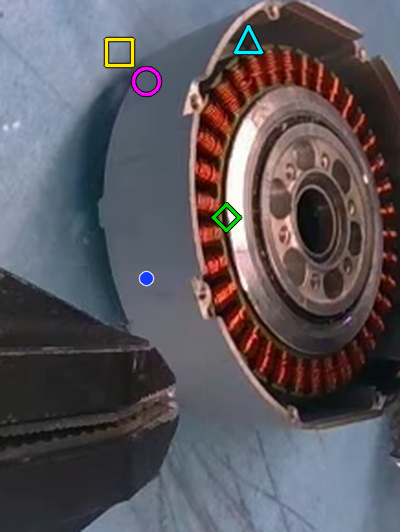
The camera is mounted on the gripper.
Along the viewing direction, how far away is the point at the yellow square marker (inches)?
approx. 6.5 in
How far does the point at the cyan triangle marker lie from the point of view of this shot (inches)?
approx. 6.4 in
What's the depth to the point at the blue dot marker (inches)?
approx. 5.4 in
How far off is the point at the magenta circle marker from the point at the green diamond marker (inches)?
approx. 1.2 in
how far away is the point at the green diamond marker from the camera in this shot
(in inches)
approx. 5.7 in
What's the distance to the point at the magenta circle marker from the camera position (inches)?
approx. 5.8 in
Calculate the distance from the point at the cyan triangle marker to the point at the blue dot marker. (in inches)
approx. 2.4 in
